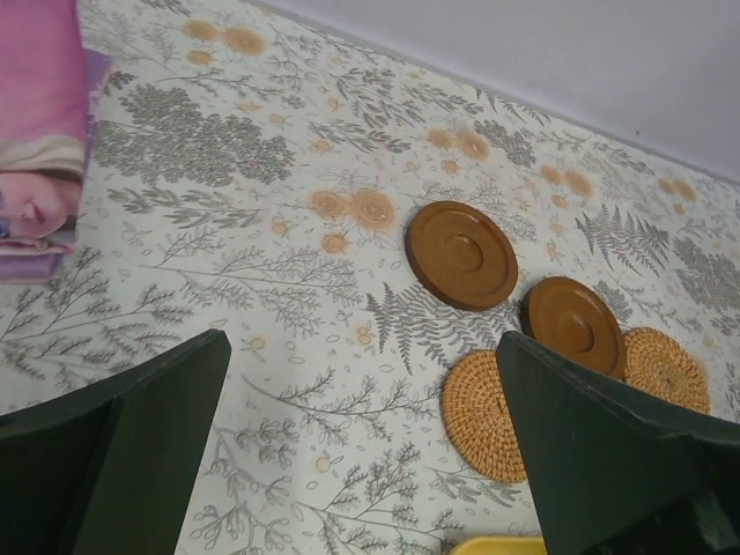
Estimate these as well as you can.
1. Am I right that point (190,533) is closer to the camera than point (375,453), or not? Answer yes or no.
yes
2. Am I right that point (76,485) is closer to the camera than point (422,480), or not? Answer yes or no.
yes
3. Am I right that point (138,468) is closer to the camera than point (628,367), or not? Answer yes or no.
yes
